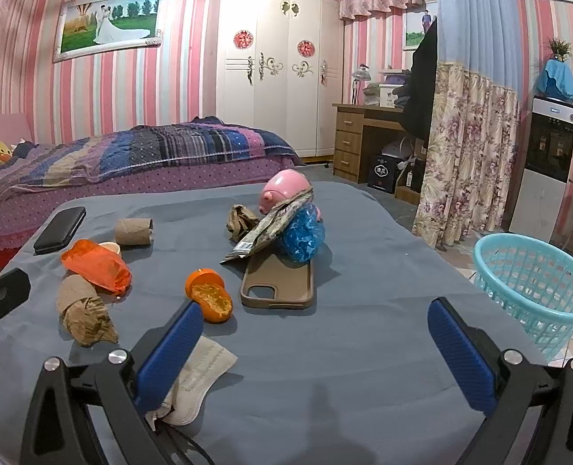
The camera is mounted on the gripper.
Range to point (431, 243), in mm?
It's roughly 1224 mm from the lens.
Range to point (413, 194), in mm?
It's roughly 1972 mm from the lens.
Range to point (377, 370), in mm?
It's roughly 194 mm from the lens.
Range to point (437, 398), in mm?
It's roughly 159 mm from the lens.
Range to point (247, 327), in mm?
It's roughly 243 mm from the lens.
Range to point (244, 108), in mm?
It's roughly 2556 mm from the lens.
